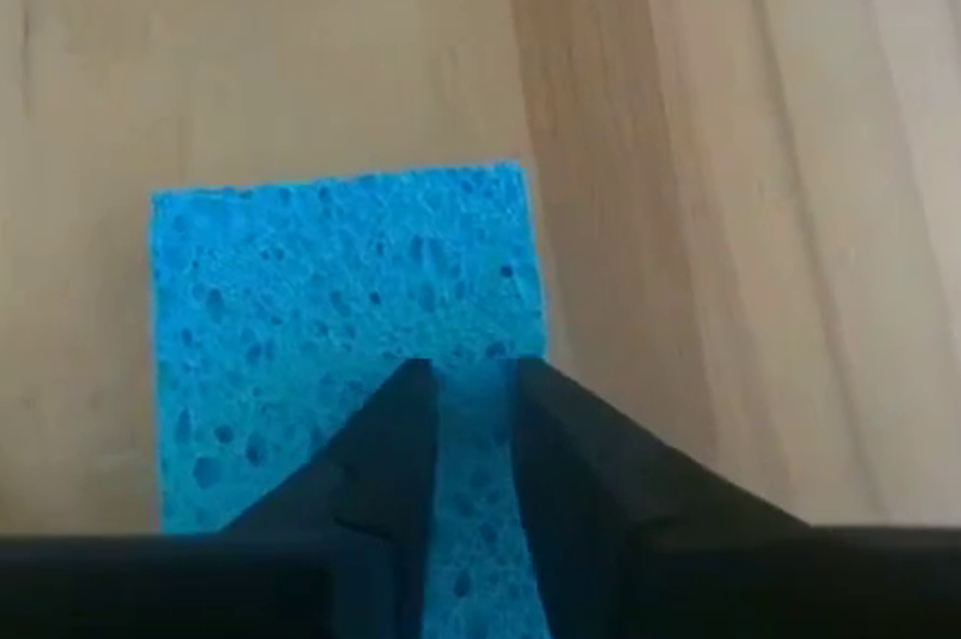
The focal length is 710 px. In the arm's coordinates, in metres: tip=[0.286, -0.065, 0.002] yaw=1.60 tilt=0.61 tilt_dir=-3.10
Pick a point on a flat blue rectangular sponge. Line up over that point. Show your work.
Flat blue rectangular sponge: at (351, 342)
Where the gripper would land: (477, 386)
Error right in the picture ≈ -0.020 m
Error up in the picture ≈ 0.008 m
Picture right, in the arm's axes = (cos(yaw), sin(yaw)) = (cos(1.60), sin(1.60)) = (-0.029, 1.000)
Picture up, in the arm's axes = (-sin(yaw), cos(yaw)) = (-1.000, -0.029)
Move = error right · picture right + error up · picture up = -0.020 · (-0.029, 1.000) + 0.008 · (-1.000, -0.029) = (-0.007, -0.020) m
New position = tip + move = (0.286, -0.065) + (-0.007, -0.020) = (0.279, -0.085) m
Distance to move = √((-0.007)² + (-0.020)²) = 0.021 m
Lined up to begin with (within 0.02 m)? 0.021 ≥ 0.02, so no
